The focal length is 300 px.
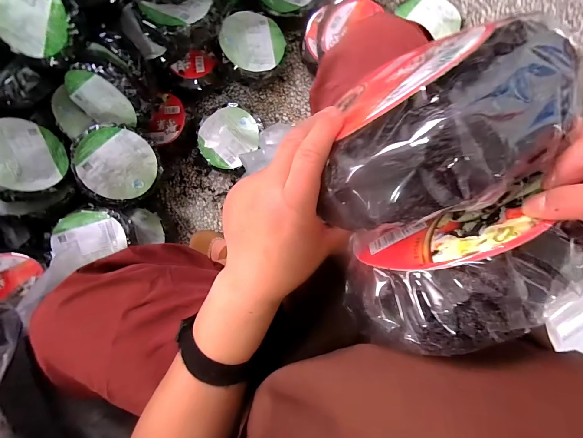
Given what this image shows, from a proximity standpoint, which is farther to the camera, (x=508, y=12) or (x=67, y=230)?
(x=508, y=12)

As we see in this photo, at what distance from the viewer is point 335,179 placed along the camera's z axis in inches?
6.67

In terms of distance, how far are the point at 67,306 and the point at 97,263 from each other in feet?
0.202

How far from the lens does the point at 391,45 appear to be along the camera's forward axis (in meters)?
0.290

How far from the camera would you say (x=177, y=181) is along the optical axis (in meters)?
0.817

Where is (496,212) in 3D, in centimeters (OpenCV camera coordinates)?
(11.4, -0.4, 16.5)

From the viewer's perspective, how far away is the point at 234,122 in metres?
0.722

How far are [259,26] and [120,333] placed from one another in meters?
0.712

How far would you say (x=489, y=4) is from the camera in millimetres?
724

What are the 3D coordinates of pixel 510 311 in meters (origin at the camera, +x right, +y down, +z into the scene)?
(0.105, 0.044, 0.142)

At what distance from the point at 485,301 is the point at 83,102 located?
2.711 feet

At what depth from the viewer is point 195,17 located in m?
0.610

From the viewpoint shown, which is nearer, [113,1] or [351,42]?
[351,42]

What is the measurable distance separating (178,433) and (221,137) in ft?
2.046

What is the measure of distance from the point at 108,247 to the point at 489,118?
0.712 metres

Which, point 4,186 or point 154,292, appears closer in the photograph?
point 154,292

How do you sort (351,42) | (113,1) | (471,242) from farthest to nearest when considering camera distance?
(113,1), (351,42), (471,242)

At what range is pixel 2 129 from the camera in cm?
60.5

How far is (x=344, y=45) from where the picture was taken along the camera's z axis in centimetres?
31.4

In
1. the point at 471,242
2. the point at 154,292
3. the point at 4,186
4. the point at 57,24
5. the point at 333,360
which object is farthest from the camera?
the point at 4,186

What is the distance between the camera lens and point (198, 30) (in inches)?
24.81

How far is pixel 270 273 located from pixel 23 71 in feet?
2.454

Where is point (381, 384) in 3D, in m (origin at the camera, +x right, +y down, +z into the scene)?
(0.054, 0.099, 0.177)
